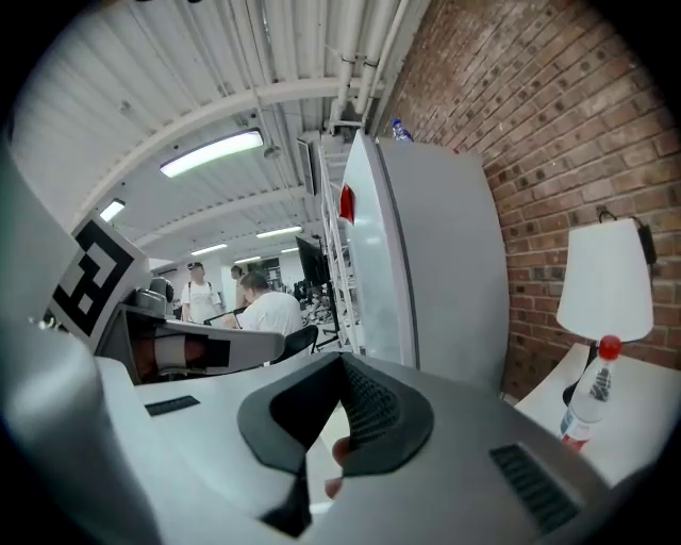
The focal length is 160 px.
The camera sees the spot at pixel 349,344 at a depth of 134.3 cm.
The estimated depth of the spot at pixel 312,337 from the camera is 111.7 cm.
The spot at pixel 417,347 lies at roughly 40.5 cm from the camera.
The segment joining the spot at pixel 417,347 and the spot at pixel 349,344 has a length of 103.5 cm.
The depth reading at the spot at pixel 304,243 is 219.4 cm.
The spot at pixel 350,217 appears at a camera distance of 66.0 cm.
